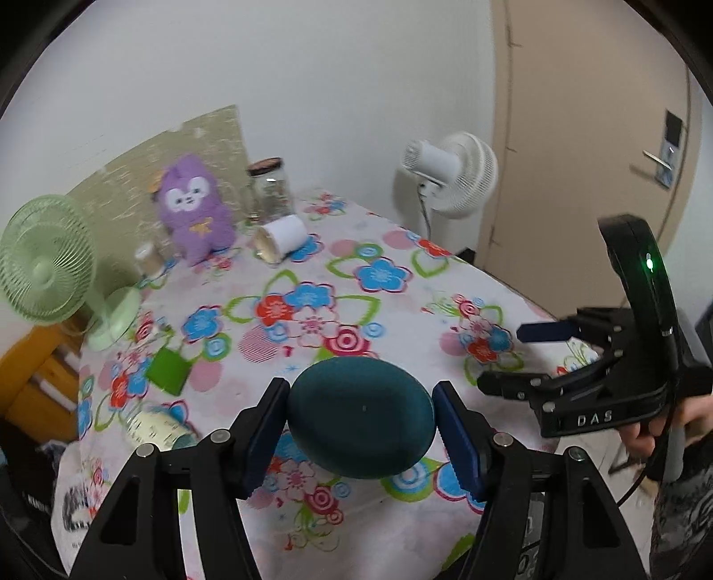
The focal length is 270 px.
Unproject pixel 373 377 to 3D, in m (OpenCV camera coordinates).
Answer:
(0.005, 0.024, 0.100)

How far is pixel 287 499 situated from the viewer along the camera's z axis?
0.684 feet

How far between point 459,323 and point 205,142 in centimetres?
60.1

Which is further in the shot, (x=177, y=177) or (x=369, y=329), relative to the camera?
(x=177, y=177)

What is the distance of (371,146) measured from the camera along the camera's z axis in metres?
0.708

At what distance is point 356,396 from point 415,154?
0.737m

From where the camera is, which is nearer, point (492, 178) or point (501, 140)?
point (492, 178)

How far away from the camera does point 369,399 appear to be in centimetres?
9.4

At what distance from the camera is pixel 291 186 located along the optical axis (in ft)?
2.102

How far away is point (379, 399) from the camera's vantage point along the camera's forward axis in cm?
9.4

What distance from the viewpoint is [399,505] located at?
19.9 centimetres

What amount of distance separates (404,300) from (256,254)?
292 millimetres

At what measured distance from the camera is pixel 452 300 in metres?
0.358

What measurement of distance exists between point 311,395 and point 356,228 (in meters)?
0.452

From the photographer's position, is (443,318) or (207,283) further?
(207,283)

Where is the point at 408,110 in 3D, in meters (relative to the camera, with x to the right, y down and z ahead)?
(0.157, -0.638, 0.689)

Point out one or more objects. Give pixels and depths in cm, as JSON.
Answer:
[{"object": "small printed jar", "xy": [154, 428], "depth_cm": 19.6}, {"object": "counter", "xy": [401, 312], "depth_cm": 35.1}]

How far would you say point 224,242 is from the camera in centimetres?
50.1
